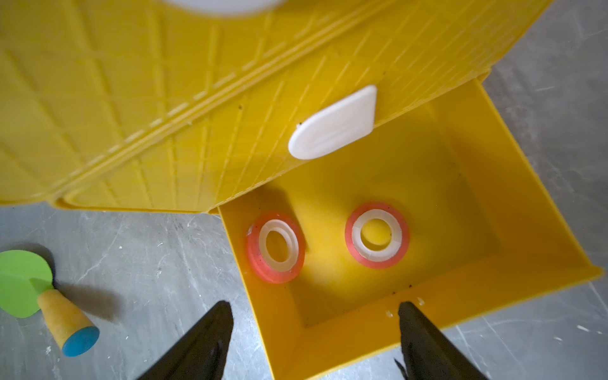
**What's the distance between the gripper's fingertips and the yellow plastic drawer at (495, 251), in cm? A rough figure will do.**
16

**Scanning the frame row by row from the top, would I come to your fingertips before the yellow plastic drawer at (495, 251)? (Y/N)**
N

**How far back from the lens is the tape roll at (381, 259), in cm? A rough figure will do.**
18

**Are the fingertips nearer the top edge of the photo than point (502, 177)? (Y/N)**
N

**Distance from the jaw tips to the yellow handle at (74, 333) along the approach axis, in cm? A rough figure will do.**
6

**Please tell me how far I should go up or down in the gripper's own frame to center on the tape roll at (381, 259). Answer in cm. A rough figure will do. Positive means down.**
4

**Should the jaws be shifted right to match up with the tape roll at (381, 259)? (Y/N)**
Y

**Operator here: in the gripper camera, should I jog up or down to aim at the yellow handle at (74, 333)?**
down

